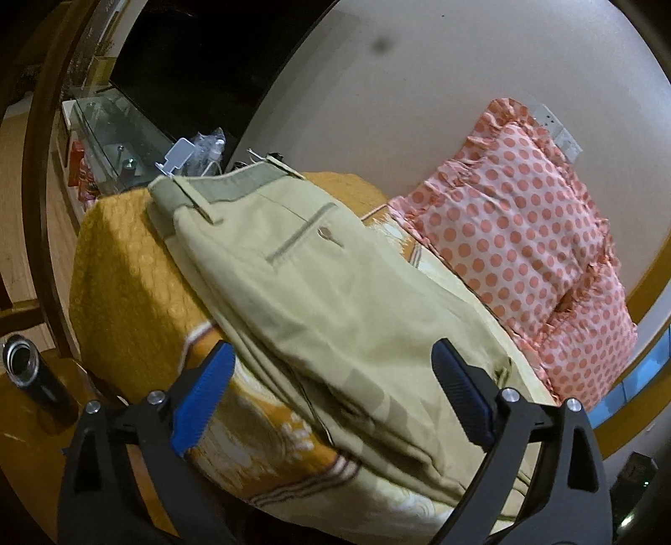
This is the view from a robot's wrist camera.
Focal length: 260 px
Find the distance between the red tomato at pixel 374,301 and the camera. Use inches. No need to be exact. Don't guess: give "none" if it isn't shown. none
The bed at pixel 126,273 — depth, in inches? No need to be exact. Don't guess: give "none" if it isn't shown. 4
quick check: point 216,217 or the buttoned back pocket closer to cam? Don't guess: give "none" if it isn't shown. point 216,217
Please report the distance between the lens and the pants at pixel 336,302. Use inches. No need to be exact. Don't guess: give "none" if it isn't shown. 7
